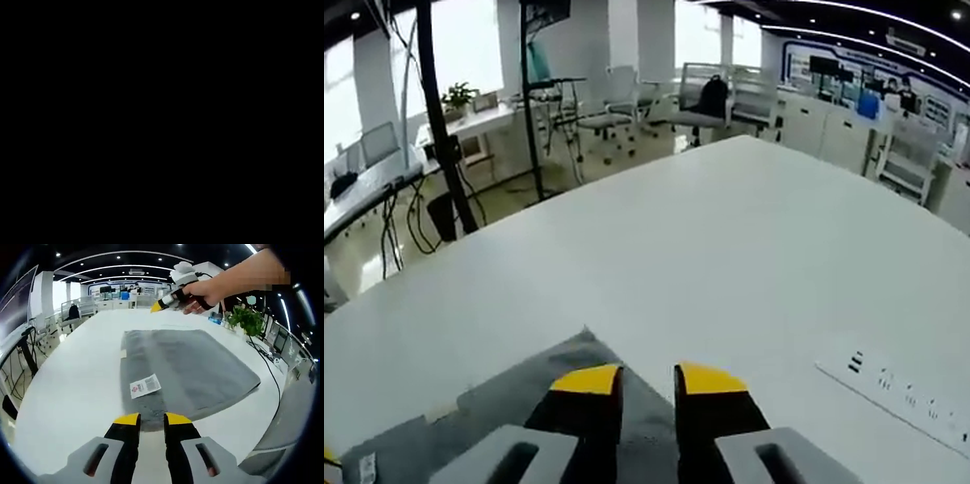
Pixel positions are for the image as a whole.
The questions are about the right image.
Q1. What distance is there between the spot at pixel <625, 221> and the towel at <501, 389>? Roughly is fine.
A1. 0.3 m

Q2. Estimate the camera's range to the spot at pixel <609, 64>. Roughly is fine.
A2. 4.0 m

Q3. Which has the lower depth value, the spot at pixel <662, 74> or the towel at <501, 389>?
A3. The towel at <501, 389>

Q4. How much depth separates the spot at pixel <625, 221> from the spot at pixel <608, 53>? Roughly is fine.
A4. 3.5 m

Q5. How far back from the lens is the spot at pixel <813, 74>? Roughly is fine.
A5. 3.8 m

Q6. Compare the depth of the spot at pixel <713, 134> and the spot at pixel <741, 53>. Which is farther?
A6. The spot at pixel <741, 53>

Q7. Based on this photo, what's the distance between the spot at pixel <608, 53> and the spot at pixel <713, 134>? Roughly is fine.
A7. 2.8 m

